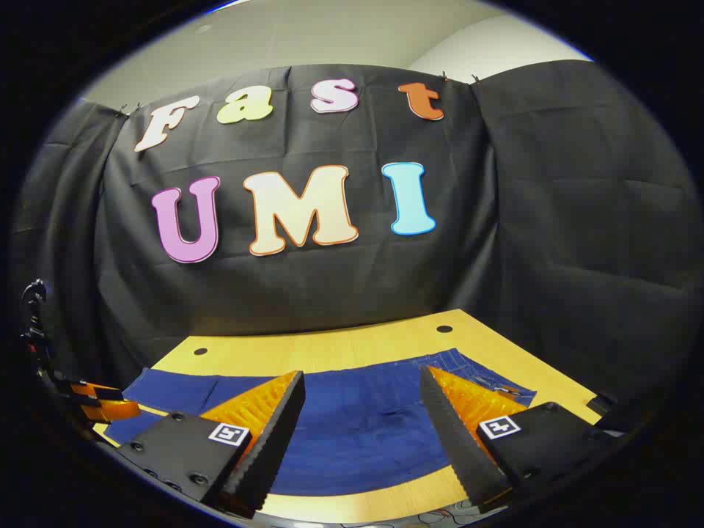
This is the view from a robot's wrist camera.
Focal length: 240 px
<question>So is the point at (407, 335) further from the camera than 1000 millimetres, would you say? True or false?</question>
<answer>False.</answer>
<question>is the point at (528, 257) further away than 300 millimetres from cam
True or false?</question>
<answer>True.</answer>
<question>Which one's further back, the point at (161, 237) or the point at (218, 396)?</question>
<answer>It's the point at (161, 237).</answer>
